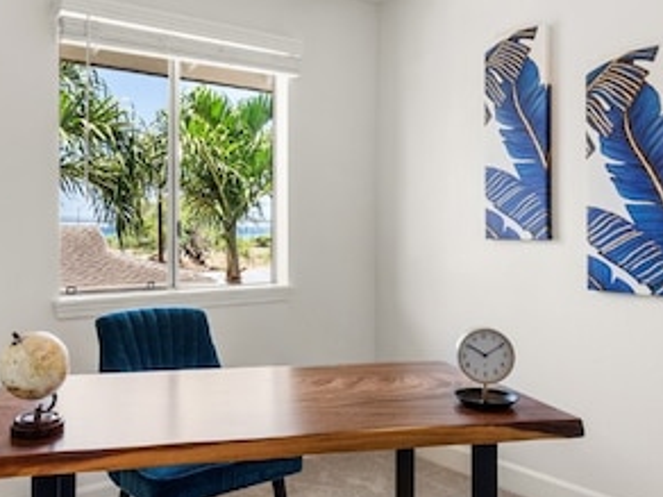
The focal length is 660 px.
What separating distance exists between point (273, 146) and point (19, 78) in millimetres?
1435

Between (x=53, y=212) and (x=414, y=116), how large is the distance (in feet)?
6.60

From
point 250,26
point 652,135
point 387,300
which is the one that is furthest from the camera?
point 387,300

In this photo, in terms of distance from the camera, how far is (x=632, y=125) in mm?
2694

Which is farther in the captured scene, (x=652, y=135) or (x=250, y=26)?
(x=250, y=26)

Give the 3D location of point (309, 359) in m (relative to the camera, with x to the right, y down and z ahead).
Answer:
(-0.14, 0.60, 3.65)

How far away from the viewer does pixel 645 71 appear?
8.69 feet

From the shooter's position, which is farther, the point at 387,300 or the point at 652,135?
the point at 387,300

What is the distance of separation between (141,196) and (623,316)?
217 cm

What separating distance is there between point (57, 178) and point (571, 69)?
2.27m

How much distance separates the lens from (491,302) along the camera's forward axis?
3.33 m

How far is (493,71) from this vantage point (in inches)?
127

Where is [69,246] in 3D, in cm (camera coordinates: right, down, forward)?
(-119, -1, 285)

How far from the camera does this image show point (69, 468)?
1.25 m

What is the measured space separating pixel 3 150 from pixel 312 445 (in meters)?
1.89

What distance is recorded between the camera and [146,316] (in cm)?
241

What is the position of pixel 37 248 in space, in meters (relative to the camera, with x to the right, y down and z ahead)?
(-1.24, 0.00, 2.65)

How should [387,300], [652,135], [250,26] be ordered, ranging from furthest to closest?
[387,300], [250,26], [652,135]

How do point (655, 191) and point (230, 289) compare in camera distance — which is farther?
point (230, 289)

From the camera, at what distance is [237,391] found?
1782mm

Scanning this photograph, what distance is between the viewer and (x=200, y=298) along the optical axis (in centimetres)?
317

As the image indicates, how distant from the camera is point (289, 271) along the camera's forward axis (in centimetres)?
357

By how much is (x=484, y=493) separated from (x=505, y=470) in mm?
1715
